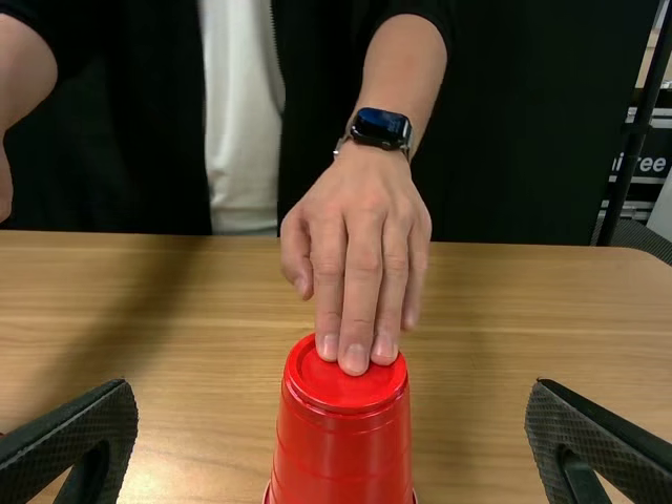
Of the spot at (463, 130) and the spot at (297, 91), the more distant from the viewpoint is the spot at (463, 130).
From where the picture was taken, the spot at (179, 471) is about 277 mm away.
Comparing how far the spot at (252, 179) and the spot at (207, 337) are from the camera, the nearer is the spot at (207, 337).
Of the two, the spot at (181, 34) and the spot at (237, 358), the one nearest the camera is the spot at (237, 358).
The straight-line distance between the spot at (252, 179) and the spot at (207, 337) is 281 mm.
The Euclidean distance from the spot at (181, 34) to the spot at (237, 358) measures 426 mm.
